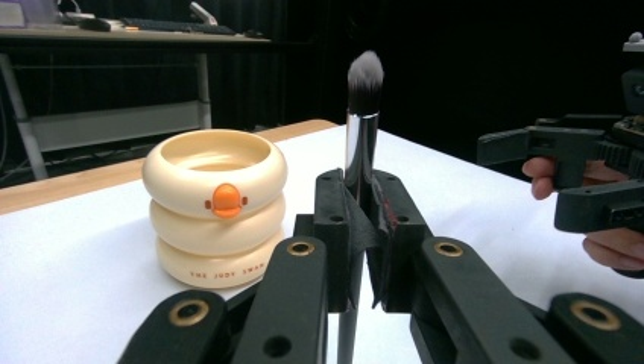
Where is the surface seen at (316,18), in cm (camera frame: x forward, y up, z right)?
(144.6, 72.1, -2.6)

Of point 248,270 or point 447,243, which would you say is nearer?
point 447,243

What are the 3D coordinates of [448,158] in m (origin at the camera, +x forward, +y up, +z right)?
(0.554, 0.041, 0.212)

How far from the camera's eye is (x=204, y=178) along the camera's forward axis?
0.682 feet

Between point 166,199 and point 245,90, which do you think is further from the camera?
point 245,90

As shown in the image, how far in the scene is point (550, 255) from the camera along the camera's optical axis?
1.107 ft

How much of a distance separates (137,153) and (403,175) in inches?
75.55

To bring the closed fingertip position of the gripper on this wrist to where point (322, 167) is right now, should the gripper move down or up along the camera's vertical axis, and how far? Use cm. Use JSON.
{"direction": "up", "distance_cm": 2.9}

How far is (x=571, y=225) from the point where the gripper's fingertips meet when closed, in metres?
0.131

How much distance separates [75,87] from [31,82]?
14.0cm

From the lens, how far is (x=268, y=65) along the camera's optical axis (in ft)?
7.731

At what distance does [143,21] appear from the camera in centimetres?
129.9

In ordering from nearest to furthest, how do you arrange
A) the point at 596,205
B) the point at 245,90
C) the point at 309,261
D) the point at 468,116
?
the point at 309,261
the point at 596,205
the point at 468,116
the point at 245,90

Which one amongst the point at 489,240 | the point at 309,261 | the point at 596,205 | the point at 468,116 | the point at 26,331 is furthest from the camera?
the point at 468,116

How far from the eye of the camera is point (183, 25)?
139.4cm

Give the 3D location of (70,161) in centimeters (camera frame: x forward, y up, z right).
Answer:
(177.5, 11.4, -136.7)

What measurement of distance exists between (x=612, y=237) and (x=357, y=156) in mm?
239

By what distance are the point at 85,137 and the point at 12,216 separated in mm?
1402

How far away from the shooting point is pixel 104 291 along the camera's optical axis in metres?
0.240

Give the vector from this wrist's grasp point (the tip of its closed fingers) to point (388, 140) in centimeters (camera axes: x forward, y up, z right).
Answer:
(48.9, 8.5, 11.0)

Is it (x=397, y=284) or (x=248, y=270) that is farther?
(x=248, y=270)

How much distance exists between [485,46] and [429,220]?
98.7cm

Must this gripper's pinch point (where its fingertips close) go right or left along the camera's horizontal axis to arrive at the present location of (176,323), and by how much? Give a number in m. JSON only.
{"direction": "left", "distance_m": 0.033}

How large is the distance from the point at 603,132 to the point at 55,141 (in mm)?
1764

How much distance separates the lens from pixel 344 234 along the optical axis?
0.079m

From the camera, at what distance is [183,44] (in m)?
1.054

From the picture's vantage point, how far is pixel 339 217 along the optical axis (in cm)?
8.3
